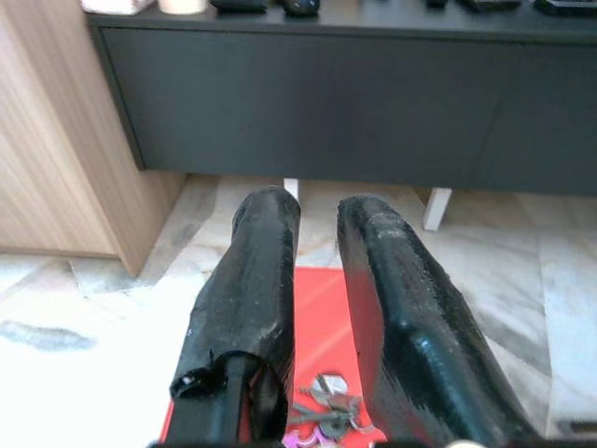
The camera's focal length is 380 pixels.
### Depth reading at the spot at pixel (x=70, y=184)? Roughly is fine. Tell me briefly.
Roughly 0.76 m.

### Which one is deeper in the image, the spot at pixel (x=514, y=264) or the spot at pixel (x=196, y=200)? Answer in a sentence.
The spot at pixel (x=196, y=200) is more distant.

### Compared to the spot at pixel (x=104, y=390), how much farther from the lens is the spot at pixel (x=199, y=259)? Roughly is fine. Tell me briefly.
Something like 0.26 m.

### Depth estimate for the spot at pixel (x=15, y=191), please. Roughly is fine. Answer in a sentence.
That's 0.79 m.

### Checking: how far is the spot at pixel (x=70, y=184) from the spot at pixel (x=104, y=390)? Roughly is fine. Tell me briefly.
approx 0.42 m

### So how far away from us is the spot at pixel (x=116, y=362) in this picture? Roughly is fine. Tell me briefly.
About 0.80 m from the camera.

